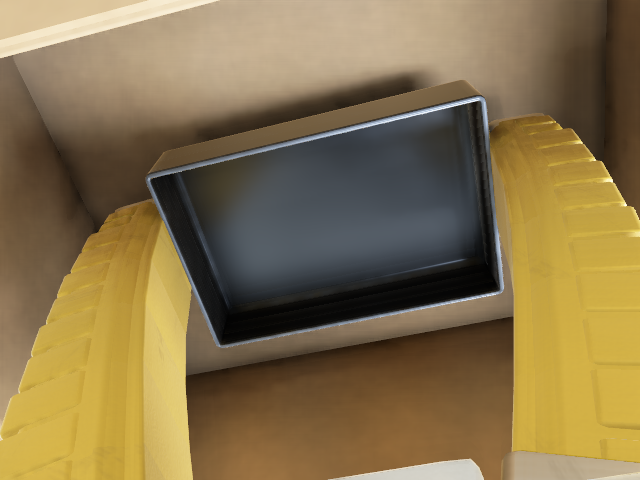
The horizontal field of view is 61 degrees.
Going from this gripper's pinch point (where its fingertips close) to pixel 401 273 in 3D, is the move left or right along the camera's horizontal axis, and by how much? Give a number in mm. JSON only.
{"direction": "right", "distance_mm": 25}

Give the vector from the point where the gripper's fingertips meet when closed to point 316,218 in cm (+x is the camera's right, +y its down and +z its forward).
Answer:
(-0.4, 0.4, 0.9)

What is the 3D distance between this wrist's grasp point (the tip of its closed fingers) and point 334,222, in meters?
0.011

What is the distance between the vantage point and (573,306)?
8.0 centimetres

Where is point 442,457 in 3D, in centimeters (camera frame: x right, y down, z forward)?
(3.9, 6.9, 17.1)

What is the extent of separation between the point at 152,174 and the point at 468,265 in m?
0.106

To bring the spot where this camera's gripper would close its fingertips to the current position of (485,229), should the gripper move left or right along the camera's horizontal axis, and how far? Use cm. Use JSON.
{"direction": "right", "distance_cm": 4.9}

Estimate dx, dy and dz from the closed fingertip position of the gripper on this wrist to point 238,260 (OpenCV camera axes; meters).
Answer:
(-0.031, 0.018, 0.017)

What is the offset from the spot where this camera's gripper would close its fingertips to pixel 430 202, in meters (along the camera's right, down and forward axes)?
(0.033, -0.001, 0.006)

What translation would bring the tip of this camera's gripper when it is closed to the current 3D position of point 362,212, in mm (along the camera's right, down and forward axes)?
(11, 2, 8)

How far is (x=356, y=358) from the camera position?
0.220 metres

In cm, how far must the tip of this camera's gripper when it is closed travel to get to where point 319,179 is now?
0.9

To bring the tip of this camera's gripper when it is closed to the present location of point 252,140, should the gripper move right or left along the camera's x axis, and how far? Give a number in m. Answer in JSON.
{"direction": "left", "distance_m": 0.022}

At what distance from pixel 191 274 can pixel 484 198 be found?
9.2 cm

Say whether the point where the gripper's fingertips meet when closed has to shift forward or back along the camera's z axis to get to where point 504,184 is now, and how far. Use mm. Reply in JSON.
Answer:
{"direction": "back", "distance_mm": 44}

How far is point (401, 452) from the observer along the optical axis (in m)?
0.176

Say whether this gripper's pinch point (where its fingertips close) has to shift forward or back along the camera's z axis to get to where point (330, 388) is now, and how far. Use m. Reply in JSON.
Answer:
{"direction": "forward", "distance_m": 0.041}

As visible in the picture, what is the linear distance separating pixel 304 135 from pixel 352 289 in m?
0.064

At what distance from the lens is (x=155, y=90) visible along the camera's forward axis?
177mm

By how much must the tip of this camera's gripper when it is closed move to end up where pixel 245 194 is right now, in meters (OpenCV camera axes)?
(-0.027, -0.003, 0.005)
